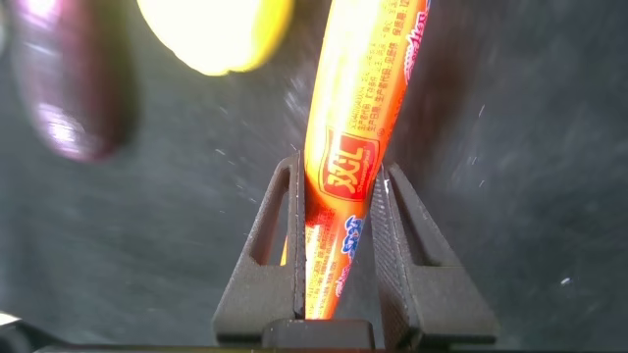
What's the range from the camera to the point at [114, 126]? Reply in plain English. The camera is 21.2 centimeters from the point at [114, 126].
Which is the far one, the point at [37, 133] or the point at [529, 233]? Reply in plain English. The point at [37, 133] sits farther back.
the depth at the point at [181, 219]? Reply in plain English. I'd say 24.5 centimeters.
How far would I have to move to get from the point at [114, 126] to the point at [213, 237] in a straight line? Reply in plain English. Roughly 10.3 centimeters.
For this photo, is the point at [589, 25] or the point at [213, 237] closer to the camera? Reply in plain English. Should be the point at [589, 25].
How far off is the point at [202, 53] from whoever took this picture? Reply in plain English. Its depth is about 14.3 centimeters.
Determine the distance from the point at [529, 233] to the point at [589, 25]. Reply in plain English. Somewhere around 10.1 centimeters.
